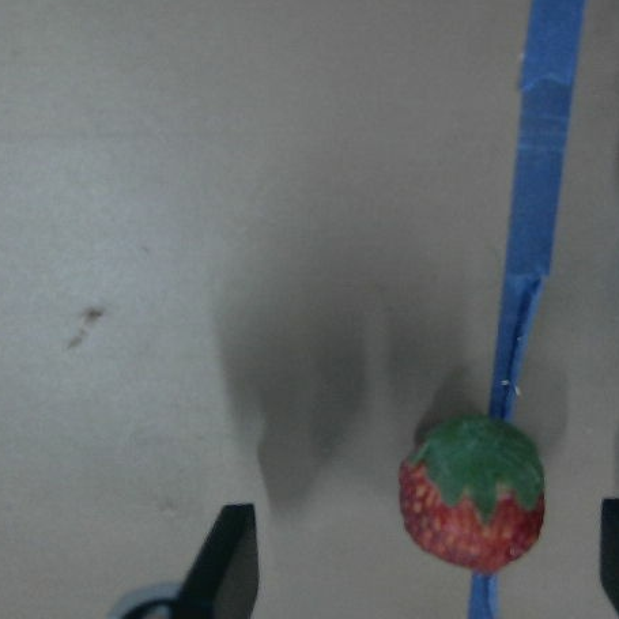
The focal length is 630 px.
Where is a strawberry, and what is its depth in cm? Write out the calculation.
Position in the image: (474, 479)
Endpoints: (471, 416), (471, 567)
Size in pixels = 567 - 416 = 151 px
Real size ~ 3.1 cm
Distance = focal length * real size / size in pixels = 630 * 3.1 / 151 = 12.9 cm
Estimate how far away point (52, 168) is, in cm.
12.1
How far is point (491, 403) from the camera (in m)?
0.15
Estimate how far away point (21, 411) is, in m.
0.14
